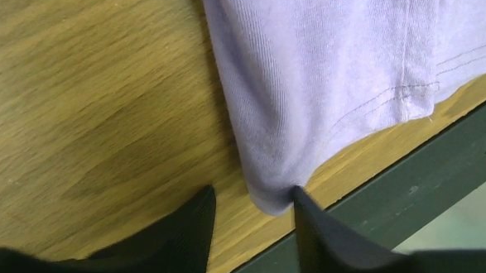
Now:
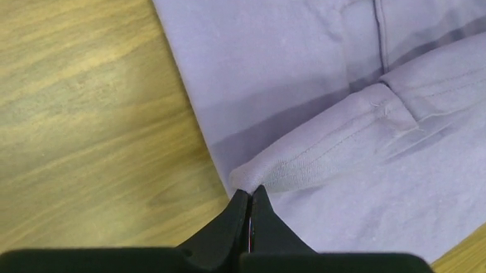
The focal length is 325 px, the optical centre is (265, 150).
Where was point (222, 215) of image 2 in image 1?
on the gripper
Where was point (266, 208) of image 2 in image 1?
on the gripper
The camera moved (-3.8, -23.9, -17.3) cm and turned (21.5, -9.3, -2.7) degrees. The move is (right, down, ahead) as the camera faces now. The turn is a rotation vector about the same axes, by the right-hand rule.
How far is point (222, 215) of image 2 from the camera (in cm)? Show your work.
Match in image 1: it moves with the camera, so can't triangulate
Depth ~ 10.4 cm
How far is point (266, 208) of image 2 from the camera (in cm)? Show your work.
Match in image 1: it moves with the camera, so can't triangulate
Depth ~ 11.0 cm
